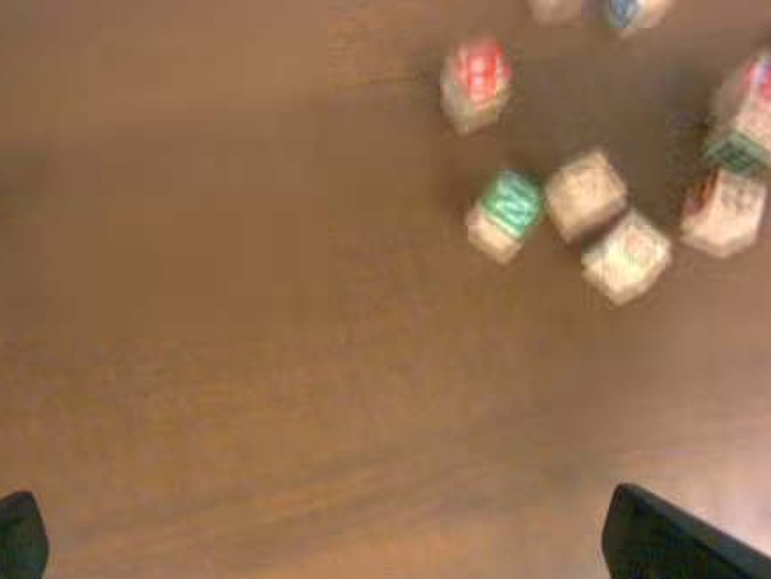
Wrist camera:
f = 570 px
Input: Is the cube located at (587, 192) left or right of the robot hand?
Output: Right.
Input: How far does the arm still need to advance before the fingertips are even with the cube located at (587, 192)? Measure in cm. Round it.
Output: 26 cm.
